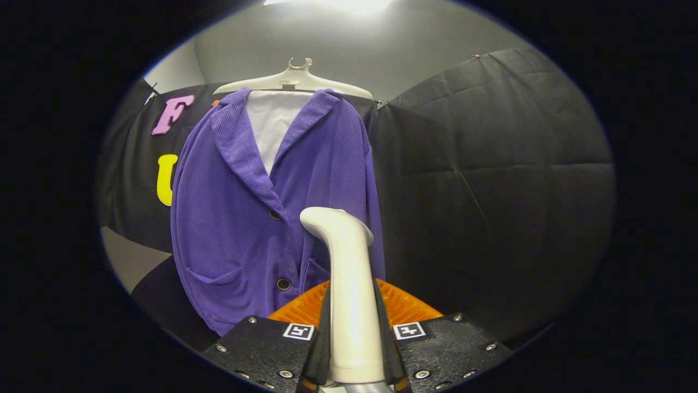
- Find the depth of the spot at (262, 313). In m, please. Answer in JSON.
- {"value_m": 0.227}
- Estimate the camera's range to the spot at (435, 134). In m, please. Answer in JSON.
- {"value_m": 0.646}
- Please compare the spot at (233, 306) and the spot at (385, 207) and say which is nearer to the camera. Answer in JSON.
- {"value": "spot at (233, 306)"}
- Depth of the spot at (468, 89) from the viewer (m)? Answer in JSON.
- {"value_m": 0.458}
- What's the distance from my viewpoint to the spot at (217, 171) (m)? Answer in JSON.
- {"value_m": 0.222}
- What's the as-the-crow-flies distance from the spot at (435, 134) to the spot at (262, 313) (m)? Answer in JSON.
- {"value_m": 0.862}
- Can you estimate how far the spot at (217, 171) is from the spot at (468, 89) (m)? Answer in JSON.
- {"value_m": 0.863}
